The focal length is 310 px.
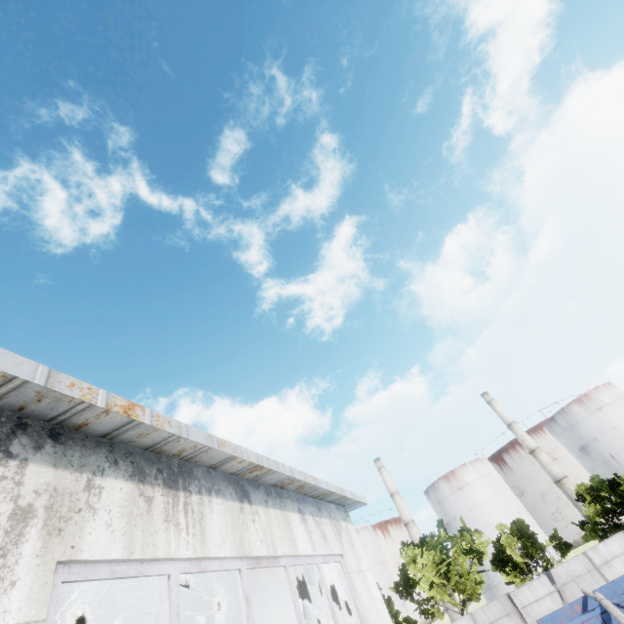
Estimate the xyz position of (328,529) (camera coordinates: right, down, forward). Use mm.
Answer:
(318, 4313, 6176)

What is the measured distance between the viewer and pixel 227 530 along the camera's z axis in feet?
12.2

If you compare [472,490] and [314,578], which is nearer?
[314,578]

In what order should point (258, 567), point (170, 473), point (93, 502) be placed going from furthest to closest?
1. point (258, 567)
2. point (170, 473)
3. point (93, 502)

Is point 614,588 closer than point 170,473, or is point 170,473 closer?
point 170,473

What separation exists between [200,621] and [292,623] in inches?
100.0

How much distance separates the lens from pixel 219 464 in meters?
4.08

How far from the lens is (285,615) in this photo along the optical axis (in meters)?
7.00

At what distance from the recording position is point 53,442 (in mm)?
2553

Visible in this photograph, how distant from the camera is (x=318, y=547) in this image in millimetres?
5430

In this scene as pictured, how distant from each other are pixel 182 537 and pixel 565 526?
102m

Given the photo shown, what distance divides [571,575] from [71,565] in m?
32.4

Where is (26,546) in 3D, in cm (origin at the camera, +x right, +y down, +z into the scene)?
(-186, 153, 204)

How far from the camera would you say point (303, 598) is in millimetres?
7031

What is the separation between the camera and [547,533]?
7394cm

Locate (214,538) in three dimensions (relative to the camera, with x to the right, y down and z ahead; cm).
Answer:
(-108, 253, 348)

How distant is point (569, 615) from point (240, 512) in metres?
27.5

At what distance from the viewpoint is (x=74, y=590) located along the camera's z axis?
6.30 meters

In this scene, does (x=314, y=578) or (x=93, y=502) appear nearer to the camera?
(x=93, y=502)

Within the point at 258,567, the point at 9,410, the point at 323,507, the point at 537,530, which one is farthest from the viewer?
the point at 537,530

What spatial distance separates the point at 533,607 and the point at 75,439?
32090 mm

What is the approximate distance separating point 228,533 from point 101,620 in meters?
9.18

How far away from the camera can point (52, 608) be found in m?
2.02
